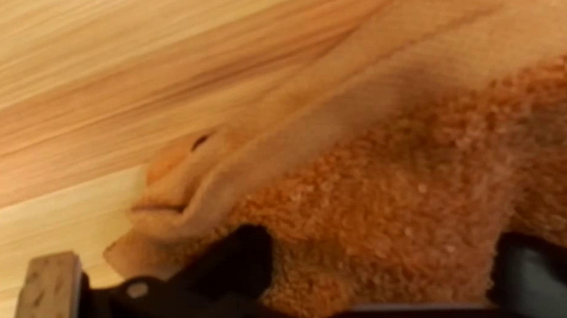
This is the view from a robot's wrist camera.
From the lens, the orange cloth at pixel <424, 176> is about 119 millimeters away.
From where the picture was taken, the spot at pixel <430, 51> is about 109 millimeters away.
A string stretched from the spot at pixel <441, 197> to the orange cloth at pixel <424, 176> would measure 7 millimeters.
